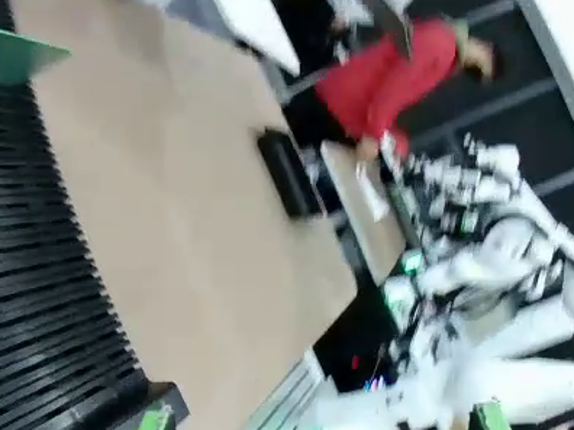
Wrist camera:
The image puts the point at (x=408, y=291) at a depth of 2.18 m.
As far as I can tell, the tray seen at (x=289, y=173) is 0.96 m from the camera.
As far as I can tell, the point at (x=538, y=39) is 4.21 m from the camera.
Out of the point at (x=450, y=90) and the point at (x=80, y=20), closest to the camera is the point at (x=80, y=20).
